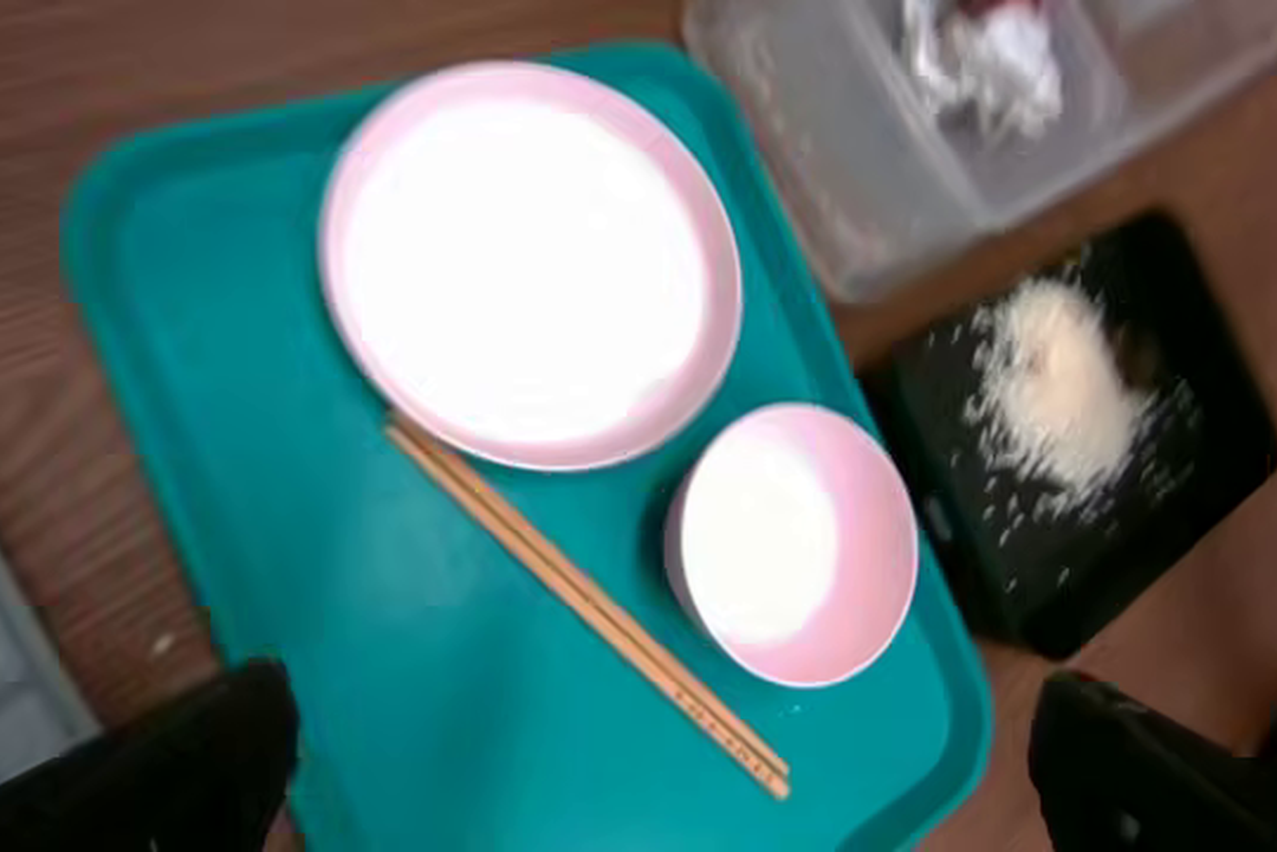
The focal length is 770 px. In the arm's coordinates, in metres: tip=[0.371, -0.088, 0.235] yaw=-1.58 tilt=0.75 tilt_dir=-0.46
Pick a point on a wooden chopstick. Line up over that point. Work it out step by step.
Wooden chopstick: at (493, 512)
Going straight down, the gripper lands at: (440, 622)
Gap right in the image ≈ 0.019 m
Gap up in the image ≈ 0.046 m
Image right, in the arm's axes = (cos(yaw), sin(yaw)) = (cos(-1.58), sin(-1.58)) = (-0.009, -1.000)
Image up, in the arm's axes = (-sin(yaw), cos(yaw)) = (1.000, -0.009)
Move = gap right × image right + gap up × image up = 0.019 × (-0.009, -1.000) + 0.046 × (1.000, -0.009) = (0.046, -0.019) m
Target = tip + move = (0.371, -0.088) + (0.046, -0.019) = (0.417, -0.107) m
Length of the move = √(0.046² + (-0.019)²) = 0.050 m
Already lined up (within 0.02 m)? 0.050 ≥ 0.02, so no
